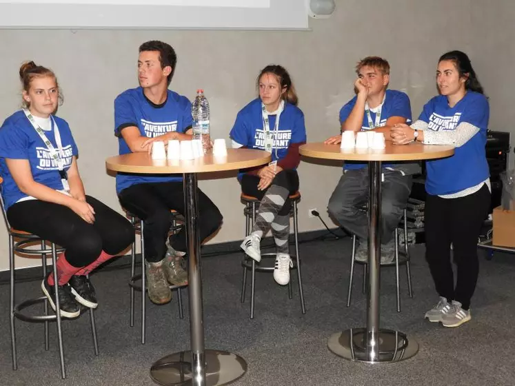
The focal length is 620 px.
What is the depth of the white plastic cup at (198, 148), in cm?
245.7
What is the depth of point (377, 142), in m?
2.688
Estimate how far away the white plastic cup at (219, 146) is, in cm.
253.7
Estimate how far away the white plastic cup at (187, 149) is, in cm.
239.1
